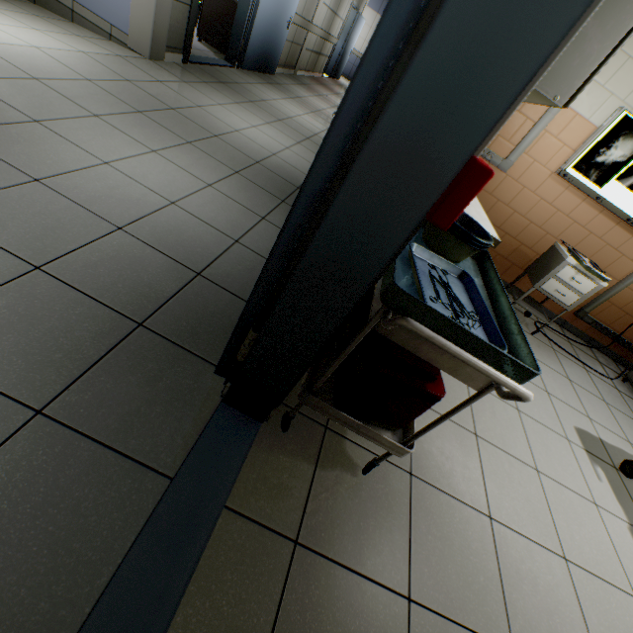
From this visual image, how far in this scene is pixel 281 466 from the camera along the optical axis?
1322 millimetres

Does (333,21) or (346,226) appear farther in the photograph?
(333,21)

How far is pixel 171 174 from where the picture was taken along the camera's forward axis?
95.6 inches

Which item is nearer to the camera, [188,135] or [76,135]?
[76,135]

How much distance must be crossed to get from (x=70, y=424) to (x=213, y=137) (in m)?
3.11

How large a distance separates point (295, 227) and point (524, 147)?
147 inches

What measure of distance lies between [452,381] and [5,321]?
8.19ft

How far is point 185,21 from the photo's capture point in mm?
4160

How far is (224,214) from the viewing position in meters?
2.40

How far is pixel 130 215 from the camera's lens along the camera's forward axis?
6.27ft

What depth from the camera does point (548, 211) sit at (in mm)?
3748

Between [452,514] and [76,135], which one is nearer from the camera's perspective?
[452,514]

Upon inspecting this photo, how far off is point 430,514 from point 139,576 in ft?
4.00

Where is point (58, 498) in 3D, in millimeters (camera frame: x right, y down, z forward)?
(-771, 546, 947)

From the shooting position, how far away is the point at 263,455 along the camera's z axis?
51.9 inches

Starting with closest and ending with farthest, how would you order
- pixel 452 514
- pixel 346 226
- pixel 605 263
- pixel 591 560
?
pixel 346 226
pixel 452 514
pixel 591 560
pixel 605 263

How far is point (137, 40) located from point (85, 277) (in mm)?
4101

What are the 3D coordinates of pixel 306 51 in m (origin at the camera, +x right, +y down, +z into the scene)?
(-0.28, -7.20, 8.62)

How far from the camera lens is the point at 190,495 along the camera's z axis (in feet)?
3.55

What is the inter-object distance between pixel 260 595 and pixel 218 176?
2.82 metres

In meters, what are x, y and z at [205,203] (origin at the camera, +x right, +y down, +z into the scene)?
(-0.84, -0.85, 2.38)

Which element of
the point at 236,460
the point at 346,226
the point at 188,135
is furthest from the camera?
the point at 188,135

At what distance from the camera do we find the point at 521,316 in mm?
4031
